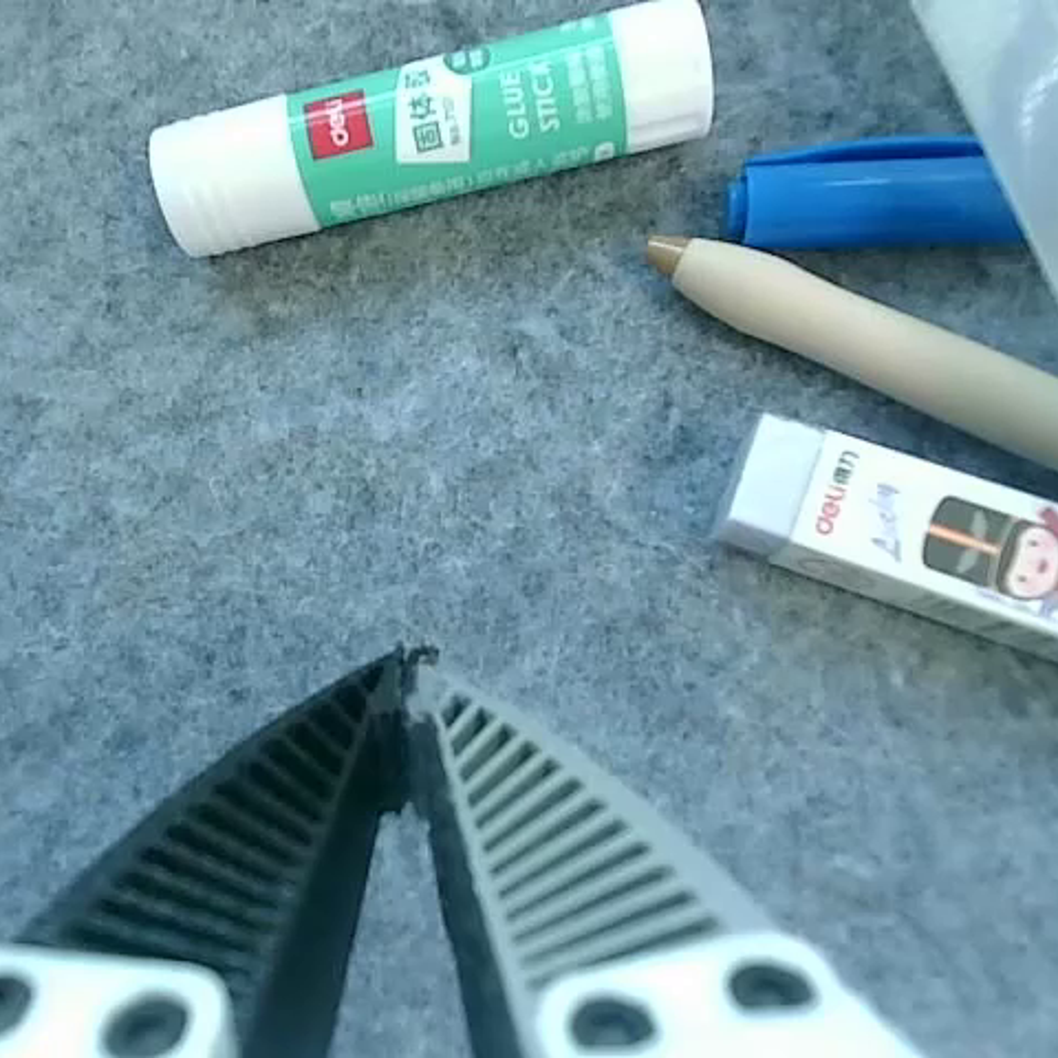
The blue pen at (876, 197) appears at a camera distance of 146 millimetres.
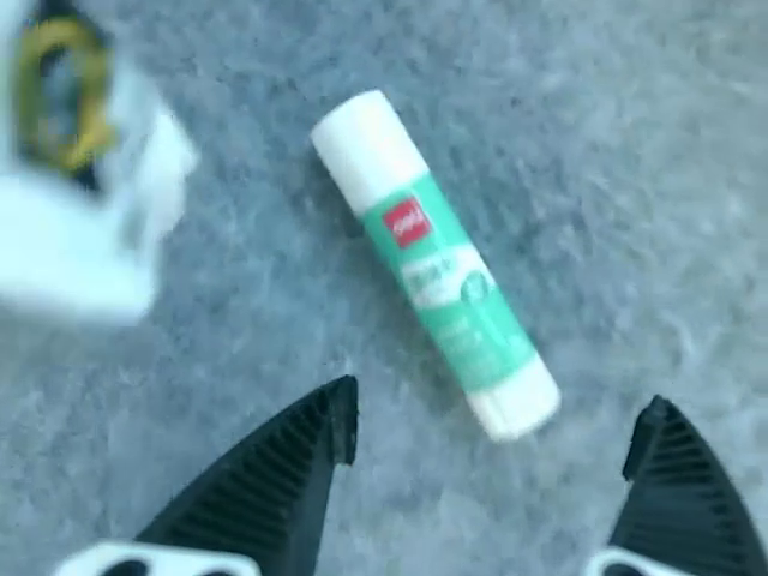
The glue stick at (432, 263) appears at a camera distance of 127 millimetres.
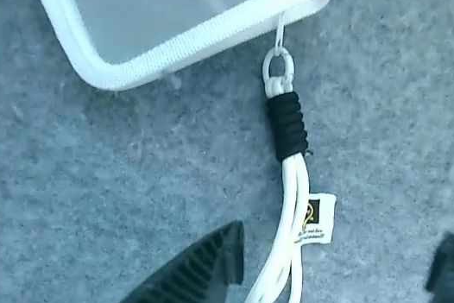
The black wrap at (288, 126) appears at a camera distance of 193 millimetres.
